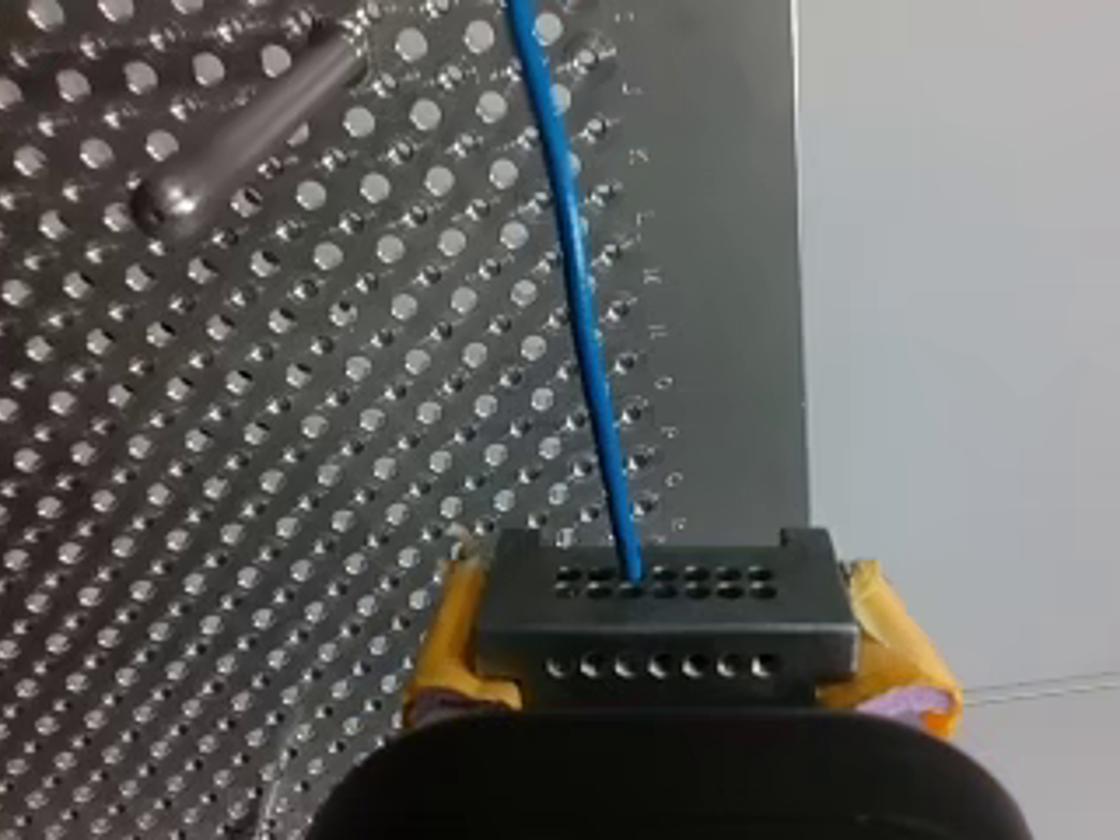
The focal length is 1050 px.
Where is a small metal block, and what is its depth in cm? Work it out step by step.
Position in the image: (729, 631)
Endpoints: (477, 617), (852, 617)
Size in the image = 852 - 477 = 375 px
Real size ≈ 4.3 cm
Distance from the camera = focal length * real size / size in the image = 1050 * 4.3 / 375 = 12.0 cm
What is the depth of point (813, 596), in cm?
12.5
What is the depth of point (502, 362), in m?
0.360
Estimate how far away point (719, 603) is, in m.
0.123
